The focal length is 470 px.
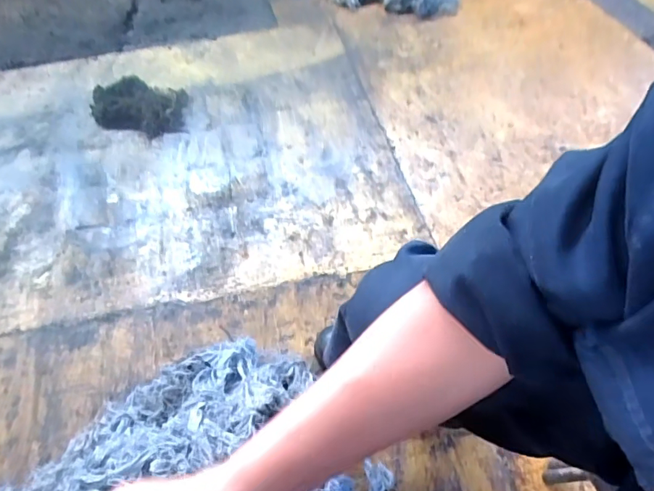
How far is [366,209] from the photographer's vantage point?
3.411 ft

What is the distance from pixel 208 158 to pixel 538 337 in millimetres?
1042

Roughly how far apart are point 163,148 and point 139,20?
0.77 m

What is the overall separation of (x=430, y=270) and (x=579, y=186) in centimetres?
11.0

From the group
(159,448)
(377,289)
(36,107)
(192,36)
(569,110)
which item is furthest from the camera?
(192,36)

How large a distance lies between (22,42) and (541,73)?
1693 millimetres

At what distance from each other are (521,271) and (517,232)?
0.03 m

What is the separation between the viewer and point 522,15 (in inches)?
54.14

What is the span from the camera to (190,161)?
1.19m

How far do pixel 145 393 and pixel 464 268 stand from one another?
25.22 inches

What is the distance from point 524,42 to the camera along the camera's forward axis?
50.70 inches

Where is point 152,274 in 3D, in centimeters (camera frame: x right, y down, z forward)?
(-36.2, 6.0, 97.9)

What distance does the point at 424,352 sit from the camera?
0.30 meters

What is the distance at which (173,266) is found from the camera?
3.234ft

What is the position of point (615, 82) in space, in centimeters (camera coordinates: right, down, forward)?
(72.8, -41.2, 119.0)

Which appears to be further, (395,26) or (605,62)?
(395,26)

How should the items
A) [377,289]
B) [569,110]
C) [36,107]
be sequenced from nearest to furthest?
[377,289] < [569,110] < [36,107]

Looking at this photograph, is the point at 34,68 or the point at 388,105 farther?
the point at 34,68

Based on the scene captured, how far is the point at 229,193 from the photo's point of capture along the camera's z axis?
111.2 cm

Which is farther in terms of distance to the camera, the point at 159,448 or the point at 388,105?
the point at 388,105

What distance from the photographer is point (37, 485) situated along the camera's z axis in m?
0.71

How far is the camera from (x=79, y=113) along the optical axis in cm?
132.6

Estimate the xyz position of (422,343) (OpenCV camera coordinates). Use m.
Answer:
(0.060, 0.062, 0.297)
